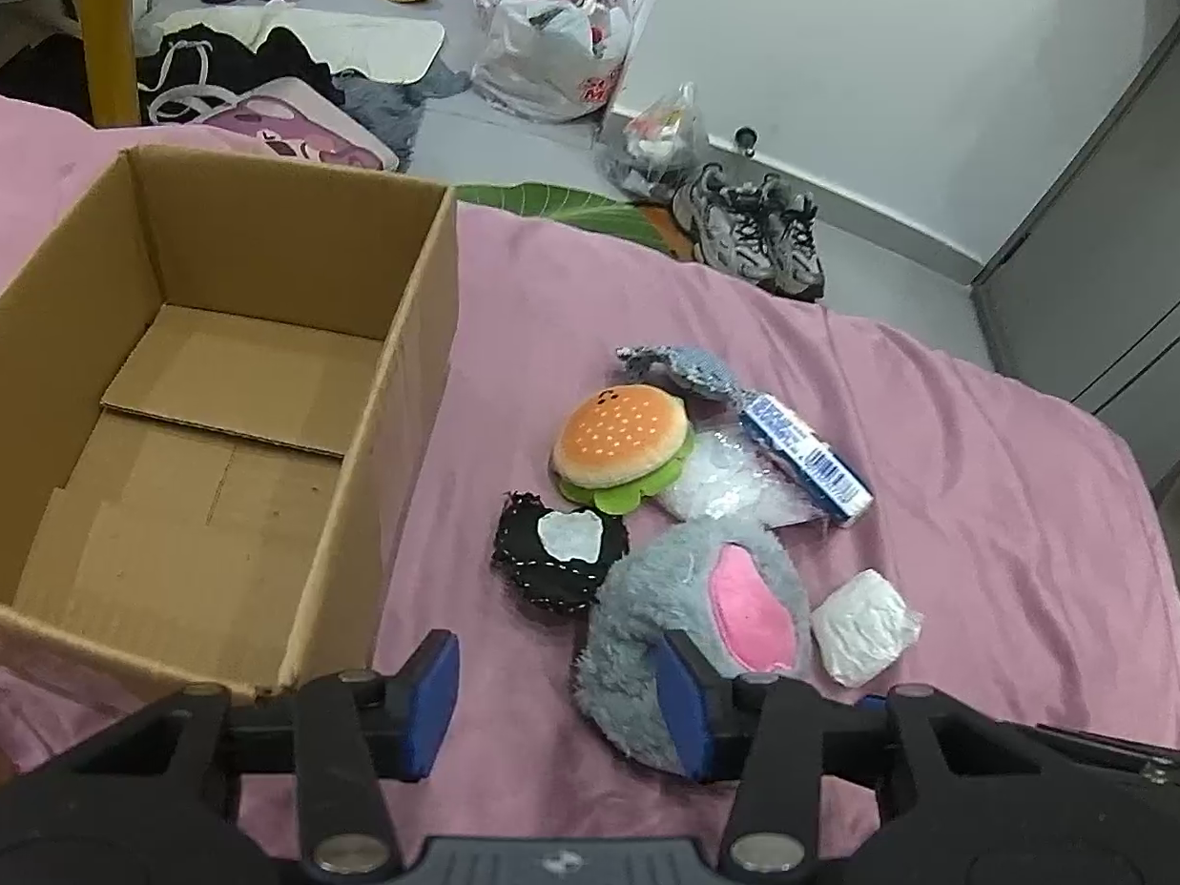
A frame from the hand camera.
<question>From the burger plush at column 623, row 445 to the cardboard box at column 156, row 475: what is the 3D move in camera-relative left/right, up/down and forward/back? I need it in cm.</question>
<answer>Left 19.0 centimeters; down 1.2 centimeters; back 3.1 centimeters</answer>
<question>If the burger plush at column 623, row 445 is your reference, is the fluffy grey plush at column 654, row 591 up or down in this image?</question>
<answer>Down</answer>
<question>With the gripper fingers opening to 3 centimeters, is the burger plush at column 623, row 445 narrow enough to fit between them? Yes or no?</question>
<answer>No</answer>
